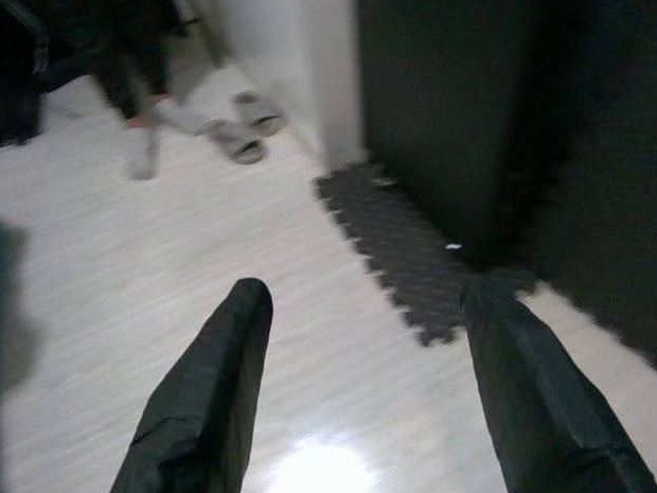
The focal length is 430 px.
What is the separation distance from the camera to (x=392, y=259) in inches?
39.39

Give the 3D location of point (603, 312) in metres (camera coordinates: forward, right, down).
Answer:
(0.852, 0.546, 0.131)

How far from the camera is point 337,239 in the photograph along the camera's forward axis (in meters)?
1.083

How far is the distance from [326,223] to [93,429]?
2.236ft

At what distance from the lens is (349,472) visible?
75.7 cm

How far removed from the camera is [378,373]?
2.809 ft

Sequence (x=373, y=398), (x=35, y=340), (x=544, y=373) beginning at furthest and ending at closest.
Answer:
(x=35, y=340) > (x=373, y=398) > (x=544, y=373)

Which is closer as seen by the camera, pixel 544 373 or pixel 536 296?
pixel 544 373

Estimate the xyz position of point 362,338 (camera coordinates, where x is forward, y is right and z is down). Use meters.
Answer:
(0.903, 0.071, 0.192)

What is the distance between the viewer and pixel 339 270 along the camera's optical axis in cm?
101.9

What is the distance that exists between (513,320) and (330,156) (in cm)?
110.8

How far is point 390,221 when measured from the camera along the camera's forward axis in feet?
3.508

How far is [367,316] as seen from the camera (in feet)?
3.058

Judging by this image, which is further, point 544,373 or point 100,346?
point 100,346

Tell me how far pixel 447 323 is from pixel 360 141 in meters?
0.538

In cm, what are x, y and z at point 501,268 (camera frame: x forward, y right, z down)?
(96.4, 38.7, 5.0)

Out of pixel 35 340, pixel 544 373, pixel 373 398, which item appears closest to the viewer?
pixel 544 373

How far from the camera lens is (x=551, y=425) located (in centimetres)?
6.4

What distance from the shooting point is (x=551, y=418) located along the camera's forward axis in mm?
65

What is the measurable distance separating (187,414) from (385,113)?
98.8 centimetres

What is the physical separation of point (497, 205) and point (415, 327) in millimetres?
294

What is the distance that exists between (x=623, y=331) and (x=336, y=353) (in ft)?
1.852
